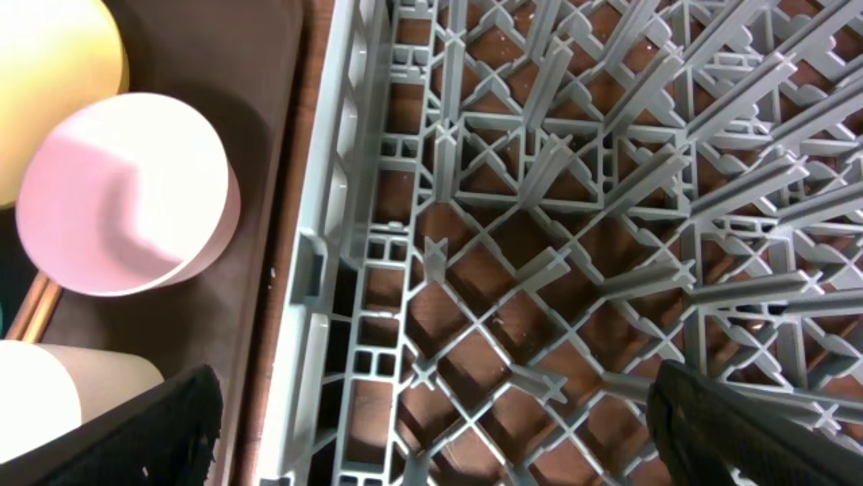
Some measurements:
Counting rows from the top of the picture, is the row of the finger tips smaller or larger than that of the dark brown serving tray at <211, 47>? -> larger
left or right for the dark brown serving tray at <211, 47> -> left
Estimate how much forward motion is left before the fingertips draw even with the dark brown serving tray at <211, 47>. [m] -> 0.27 m
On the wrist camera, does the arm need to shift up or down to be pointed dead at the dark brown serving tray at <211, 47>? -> up
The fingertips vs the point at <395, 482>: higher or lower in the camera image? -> higher
